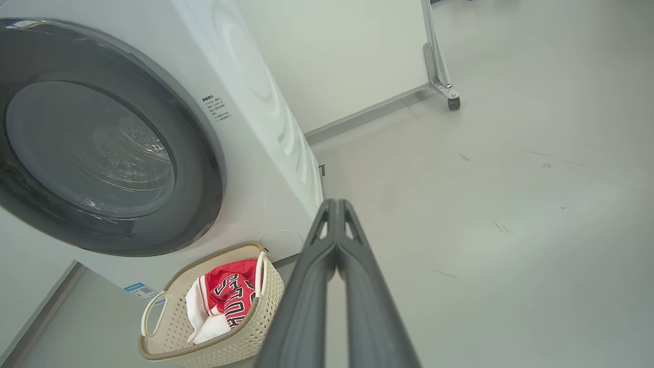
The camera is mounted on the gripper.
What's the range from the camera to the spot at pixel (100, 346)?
Depth: 31.3 in.

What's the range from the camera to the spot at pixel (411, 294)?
Depth: 20.7 in.

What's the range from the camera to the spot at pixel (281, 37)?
Depth: 35.9 in.

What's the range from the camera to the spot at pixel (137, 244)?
Depth: 22.5 in.

